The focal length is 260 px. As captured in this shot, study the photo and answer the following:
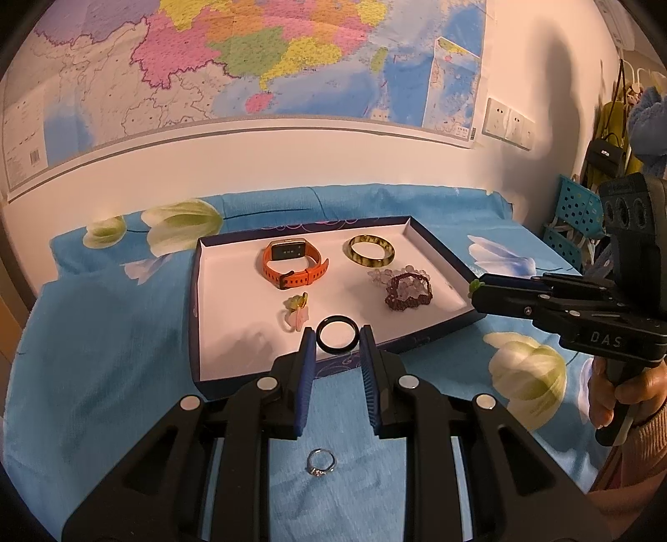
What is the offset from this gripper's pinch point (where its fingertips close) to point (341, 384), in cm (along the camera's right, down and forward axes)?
(0.5, 5.7, 5.8)

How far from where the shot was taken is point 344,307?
0.833ft

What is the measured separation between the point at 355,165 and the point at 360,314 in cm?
25.6

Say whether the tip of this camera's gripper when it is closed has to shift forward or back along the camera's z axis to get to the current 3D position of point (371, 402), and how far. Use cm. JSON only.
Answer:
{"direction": "back", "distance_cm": 5.0}

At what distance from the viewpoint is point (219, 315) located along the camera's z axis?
224mm

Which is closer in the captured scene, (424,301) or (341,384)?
(341,384)

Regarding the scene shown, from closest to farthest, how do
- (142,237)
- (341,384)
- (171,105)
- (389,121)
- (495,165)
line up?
(341,384), (171,105), (142,237), (389,121), (495,165)

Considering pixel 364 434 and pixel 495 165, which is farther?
pixel 495 165

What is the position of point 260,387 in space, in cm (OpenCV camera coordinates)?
(-2.5, 4.0, 7.7)

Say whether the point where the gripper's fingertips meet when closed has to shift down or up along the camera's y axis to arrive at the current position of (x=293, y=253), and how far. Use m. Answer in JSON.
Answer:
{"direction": "up", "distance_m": 0.053}

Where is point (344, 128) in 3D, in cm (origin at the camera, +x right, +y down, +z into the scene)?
(1.3, -21.1, 34.7)

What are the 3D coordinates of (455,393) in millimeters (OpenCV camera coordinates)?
(103, 108, 185)

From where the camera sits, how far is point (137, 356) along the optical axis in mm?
169

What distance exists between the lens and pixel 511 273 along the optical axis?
0.334 metres

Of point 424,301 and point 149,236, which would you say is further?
point 149,236

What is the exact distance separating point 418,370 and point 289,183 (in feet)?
1.010

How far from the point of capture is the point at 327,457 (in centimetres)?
14.0

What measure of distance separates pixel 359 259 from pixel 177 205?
26.4 cm

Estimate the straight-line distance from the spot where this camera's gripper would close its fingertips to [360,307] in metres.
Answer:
0.128

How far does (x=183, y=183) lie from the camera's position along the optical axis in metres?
0.303

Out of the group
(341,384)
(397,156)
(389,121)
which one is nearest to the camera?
(341,384)

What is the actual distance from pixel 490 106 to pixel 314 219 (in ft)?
1.490

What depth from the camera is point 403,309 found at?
0.258 m

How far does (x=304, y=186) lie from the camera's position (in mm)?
379

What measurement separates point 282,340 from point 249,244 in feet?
0.451

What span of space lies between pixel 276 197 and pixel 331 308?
198mm

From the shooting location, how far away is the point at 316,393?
0.181m
